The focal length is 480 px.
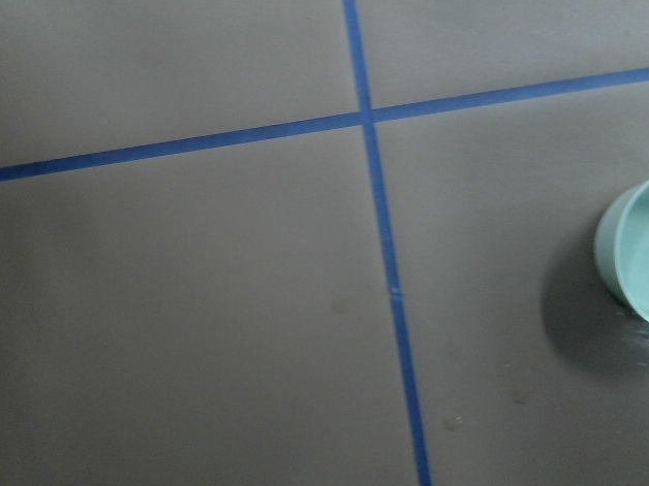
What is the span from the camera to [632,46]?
0.361 m

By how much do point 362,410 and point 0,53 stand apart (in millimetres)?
378

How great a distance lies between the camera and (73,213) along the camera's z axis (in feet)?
1.168

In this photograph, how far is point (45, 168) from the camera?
1.163ft

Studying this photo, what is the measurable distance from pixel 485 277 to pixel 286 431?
19.2 centimetres

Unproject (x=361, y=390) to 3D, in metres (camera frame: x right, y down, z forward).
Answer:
(0.028, 0.113, 0.367)

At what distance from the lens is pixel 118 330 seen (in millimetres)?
360

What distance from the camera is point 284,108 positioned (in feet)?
1.170

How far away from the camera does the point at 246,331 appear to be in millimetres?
363

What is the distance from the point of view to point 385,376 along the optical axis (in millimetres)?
367

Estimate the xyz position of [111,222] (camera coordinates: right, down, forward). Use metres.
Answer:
(-0.159, -0.015, 0.357)

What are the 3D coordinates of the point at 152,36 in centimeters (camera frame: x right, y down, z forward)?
(-12.6, -15.2, 35.2)

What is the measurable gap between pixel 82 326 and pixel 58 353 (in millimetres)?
27

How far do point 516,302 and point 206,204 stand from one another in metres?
0.246

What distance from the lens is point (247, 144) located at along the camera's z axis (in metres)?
0.357

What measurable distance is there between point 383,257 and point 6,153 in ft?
0.952

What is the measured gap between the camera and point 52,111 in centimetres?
35.3

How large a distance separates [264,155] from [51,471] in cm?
29.0
